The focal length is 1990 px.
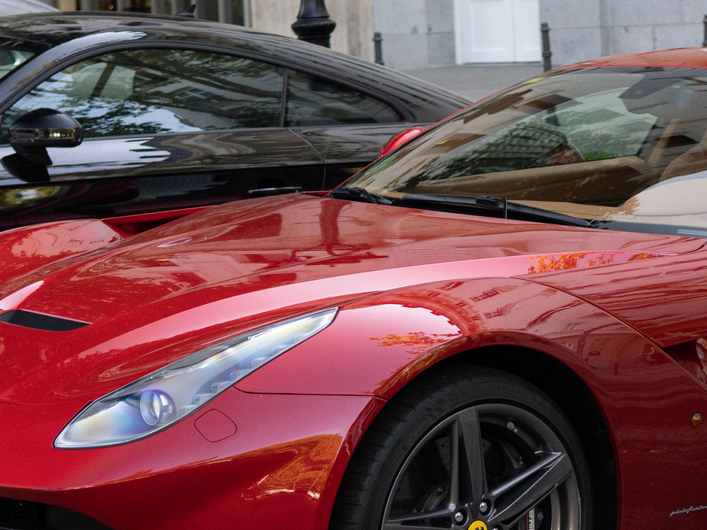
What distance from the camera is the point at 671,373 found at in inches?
180

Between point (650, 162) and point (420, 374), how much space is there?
1.29 m

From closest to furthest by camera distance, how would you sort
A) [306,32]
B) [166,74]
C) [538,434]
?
[538,434] → [166,74] → [306,32]

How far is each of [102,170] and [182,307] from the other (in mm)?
2911

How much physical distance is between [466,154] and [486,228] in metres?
0.73

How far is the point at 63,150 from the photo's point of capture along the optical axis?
7.25 m

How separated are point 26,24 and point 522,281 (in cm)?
368

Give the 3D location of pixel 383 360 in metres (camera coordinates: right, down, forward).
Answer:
(0.06, 0.20, 4.18)

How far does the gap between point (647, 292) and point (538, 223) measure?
480 mm

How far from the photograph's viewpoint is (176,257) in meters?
4.86

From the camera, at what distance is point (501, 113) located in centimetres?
581

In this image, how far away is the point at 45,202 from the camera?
7.15 m

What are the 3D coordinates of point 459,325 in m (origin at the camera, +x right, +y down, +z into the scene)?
(0.23, 0.13, 4.28)

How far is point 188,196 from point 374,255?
2727 mm

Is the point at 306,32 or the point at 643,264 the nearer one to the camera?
the point at 643,264

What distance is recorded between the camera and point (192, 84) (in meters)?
7.59

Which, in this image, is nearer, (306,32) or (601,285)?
(601,285)

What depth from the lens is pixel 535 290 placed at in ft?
14.7

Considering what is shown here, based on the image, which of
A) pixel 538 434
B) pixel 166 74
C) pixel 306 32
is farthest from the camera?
pixel 306 32

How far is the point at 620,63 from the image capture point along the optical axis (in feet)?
19.0

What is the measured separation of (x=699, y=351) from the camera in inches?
183

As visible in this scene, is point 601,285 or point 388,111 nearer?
point 601,285

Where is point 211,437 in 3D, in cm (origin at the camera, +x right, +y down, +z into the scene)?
(-29, 35, 406)
